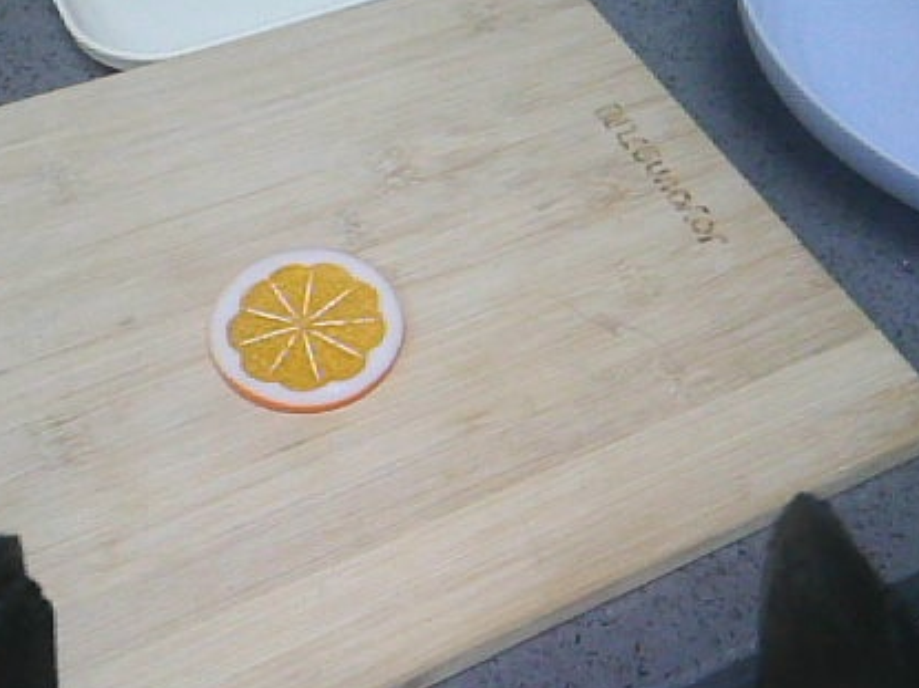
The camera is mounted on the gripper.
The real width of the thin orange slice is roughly six centimetres.
